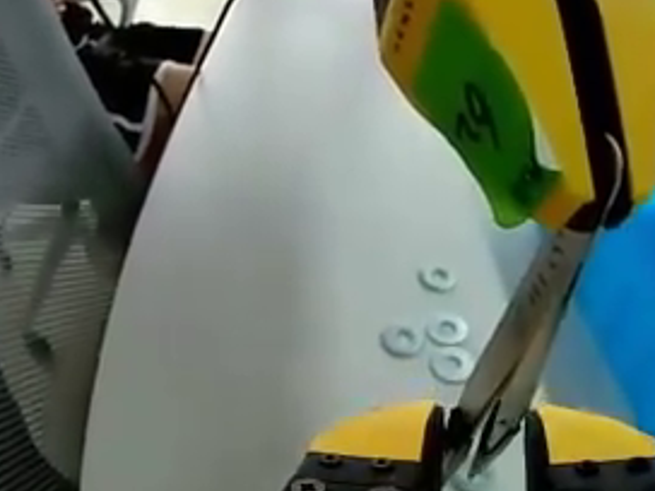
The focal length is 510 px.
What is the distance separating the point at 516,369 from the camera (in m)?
0.09

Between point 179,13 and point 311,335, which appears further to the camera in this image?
point 179,13

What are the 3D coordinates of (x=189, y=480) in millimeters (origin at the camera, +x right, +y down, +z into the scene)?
(-47, 71, 142)

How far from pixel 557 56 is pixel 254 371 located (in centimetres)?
14.5

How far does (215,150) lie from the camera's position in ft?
0.91

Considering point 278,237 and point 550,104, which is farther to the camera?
point 278,237

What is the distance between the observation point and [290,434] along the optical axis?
0.511 ft

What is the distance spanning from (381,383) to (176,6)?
3008 millimetres

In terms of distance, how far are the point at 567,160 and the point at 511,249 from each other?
0.17 meters

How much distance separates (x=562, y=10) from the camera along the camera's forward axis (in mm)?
70

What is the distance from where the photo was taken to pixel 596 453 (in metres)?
0.08

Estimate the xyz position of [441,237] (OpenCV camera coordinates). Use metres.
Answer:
(0.052, -0.004, 0.228)

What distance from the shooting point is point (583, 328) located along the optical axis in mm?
184

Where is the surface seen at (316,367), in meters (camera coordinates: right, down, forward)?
(-0.005, 0.042, 0.175)

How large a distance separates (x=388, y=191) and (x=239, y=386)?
128 mm

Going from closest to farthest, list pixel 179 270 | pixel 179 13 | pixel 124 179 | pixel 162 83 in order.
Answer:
pixel 179 270 → pixel 124 179 → pixel 162 83 → pixel 179 13

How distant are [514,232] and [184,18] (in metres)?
2.72

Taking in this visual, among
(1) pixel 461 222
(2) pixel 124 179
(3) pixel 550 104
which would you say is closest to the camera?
(3) pixel 550 104

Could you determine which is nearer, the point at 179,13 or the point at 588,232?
the point at 588,232

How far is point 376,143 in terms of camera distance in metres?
0.29

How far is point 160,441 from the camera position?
15.2 centimetres

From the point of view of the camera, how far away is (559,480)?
76mm

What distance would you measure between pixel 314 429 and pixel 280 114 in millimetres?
206
